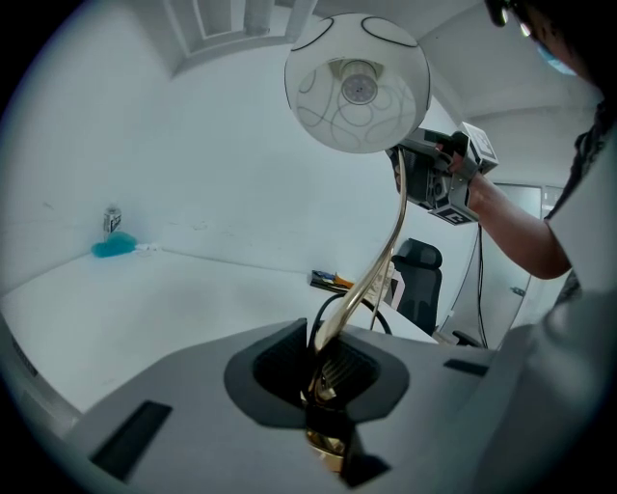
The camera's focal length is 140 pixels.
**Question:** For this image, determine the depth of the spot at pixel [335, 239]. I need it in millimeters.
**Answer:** 703

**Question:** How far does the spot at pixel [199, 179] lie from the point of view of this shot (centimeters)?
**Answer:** 46.6

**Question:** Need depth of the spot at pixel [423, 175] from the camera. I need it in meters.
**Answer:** 0.180

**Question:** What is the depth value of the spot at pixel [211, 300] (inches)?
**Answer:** 12.7

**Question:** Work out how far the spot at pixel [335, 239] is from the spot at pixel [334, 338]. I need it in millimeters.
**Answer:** 637

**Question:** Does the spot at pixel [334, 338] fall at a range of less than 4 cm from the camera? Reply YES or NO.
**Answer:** NO

